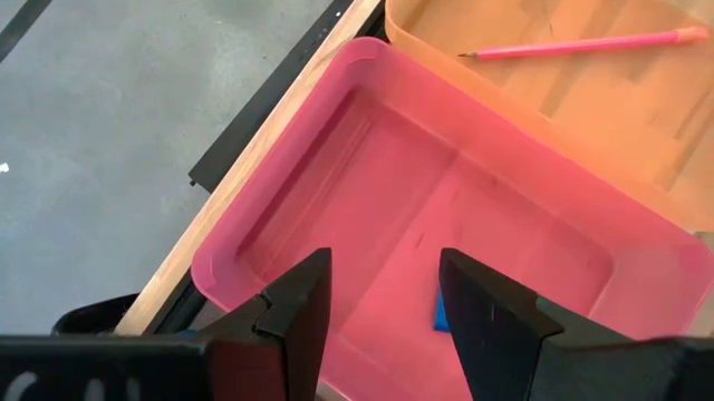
1. alignment move for the pink pencil (centimeters)? No need to be exact. Reply in plain English.
Shift 25cm right and 8cm up.
2. what's the forward distance to the pink pencil from the fingertips along the tool axis
(in centimeters) No need to be exact. Reply in plain English.
Around 21cm to go.
3. Is it a move to the right to line the TCP up with the pink bin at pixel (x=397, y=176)? Write 1 for yes and 0 for no.
1
4. What's the distance from my viewpoint to the pink bin (centimeters)? No need to be exact. Reply in plain English.
It's about 28cm away.
